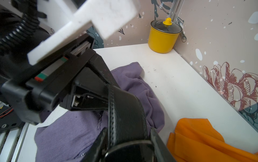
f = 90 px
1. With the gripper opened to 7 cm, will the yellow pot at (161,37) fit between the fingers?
nope
